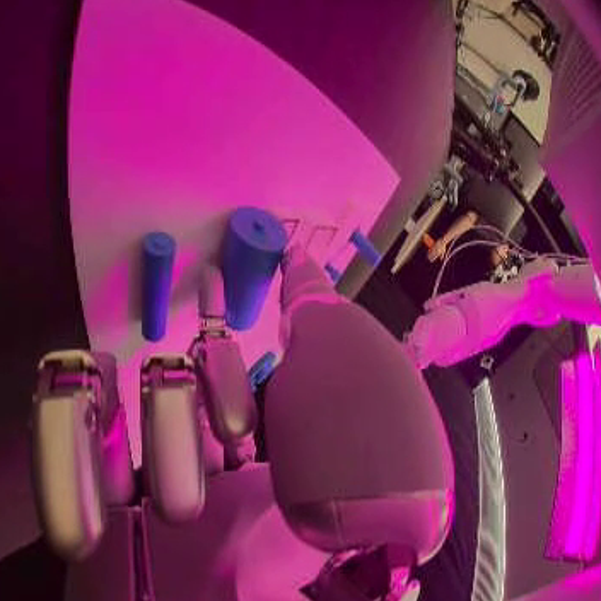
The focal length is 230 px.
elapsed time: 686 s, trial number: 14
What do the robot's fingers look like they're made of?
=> They seem to be made of smooth hard plastic and metal.
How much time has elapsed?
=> 686 s
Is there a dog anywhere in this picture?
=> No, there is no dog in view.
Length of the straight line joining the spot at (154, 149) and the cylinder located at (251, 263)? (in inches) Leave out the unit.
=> 2.6
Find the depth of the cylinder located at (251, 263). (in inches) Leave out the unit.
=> 4.7
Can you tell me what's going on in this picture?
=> A robot hand is reaching toward blue cylindrical objects on a pale surface lit in pink, with another robotic-looking arm and some cluttered equipment off to the right.
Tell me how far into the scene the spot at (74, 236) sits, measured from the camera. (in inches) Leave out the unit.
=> 2.3
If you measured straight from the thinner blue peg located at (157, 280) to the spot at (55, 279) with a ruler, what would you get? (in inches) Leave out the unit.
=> 1.8
